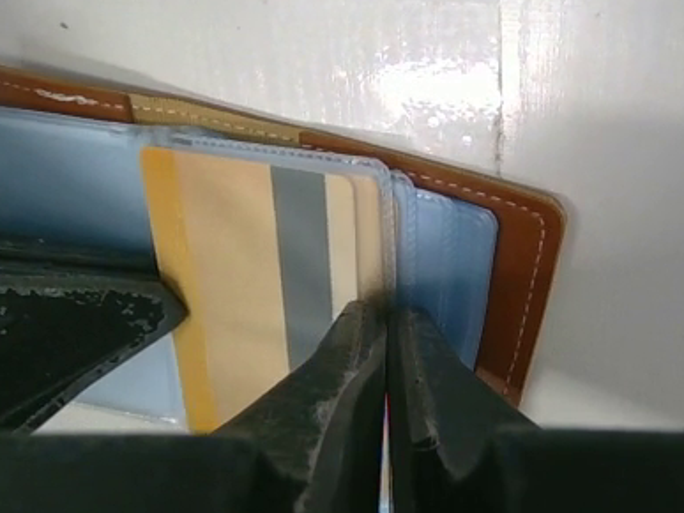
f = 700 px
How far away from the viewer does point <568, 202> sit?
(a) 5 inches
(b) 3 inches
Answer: a
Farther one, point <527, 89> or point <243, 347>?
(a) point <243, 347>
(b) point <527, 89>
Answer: a
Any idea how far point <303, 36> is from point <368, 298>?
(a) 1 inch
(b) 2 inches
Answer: b
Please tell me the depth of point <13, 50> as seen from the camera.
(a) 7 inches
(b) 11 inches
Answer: a
